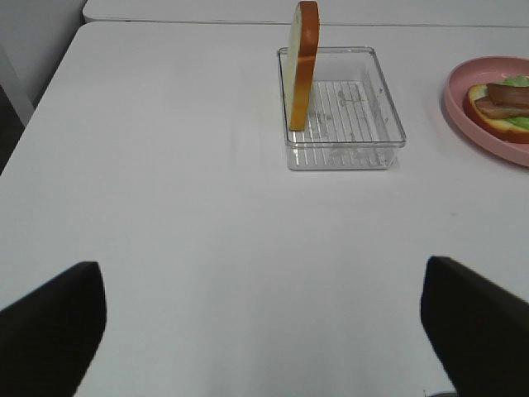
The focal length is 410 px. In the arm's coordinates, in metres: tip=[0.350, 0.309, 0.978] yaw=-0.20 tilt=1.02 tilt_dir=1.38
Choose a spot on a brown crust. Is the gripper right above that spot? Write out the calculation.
Brown crust: pixel (309, 39)
Where the gripper would land: below the image
Gap right in the image ~ 0.051 m
Gap up in the image ~ 0.341 m
Image right, in the arm's axes = (cos(yaw), sin(yaw)) = (cos(-0.20), sin(-0.20)) = (0.980, -0.199)
Image up, in the arm's axes = (-sin(yaw), cos(yaw)) = (0.199, 0.980)
Move = gap right * image right + gap up * image up = 0.051 * (0.980, -0.199) + 0.341 * (0.199, 0.980) = (0.118, 0.324) m
Goal = tip + move = (0.350, 0.309) + (0.118, 0.324) = (0.468, 0.633) m
Length of the move = sqrt(0.118**2 + 0.324**2) = 0.345 m
Lined up (within 0.02 m)? 0.345 >= 0.02, so no
